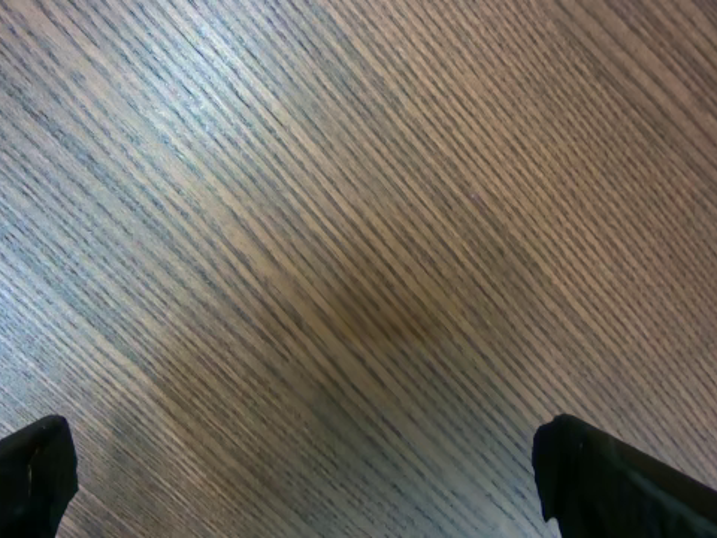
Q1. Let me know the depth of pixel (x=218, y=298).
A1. 4.6 in

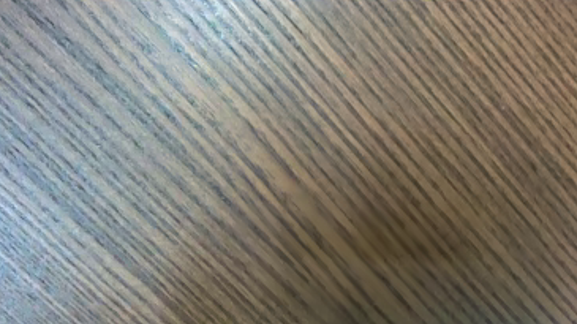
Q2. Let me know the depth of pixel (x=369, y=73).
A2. 4.7 in

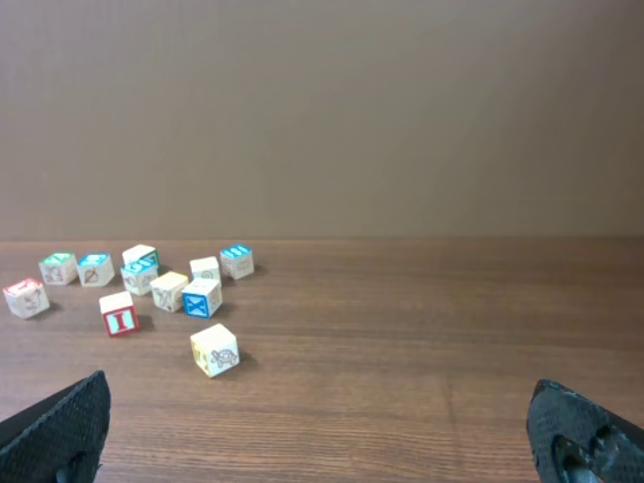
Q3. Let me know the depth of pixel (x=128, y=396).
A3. 14.1 in

